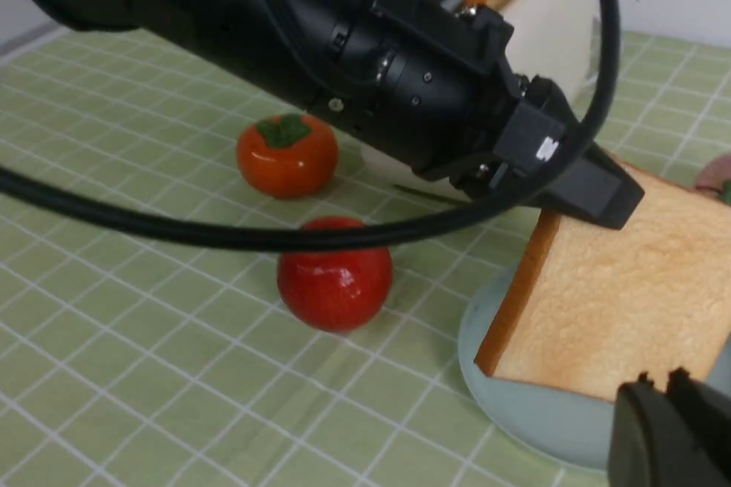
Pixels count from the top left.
From this photo, how wide is the orange persimmon (cm)? Around 8.9 cm, I'd say.
Find the real distance, not the image one, between the orange persimmon at pixel x=286, y=156 and the plate at pixel x=559, y=428. [cm] ~31.7 cm
Which is the far one, the orange persimmon or the plate? The orange persimmon, I'd say.
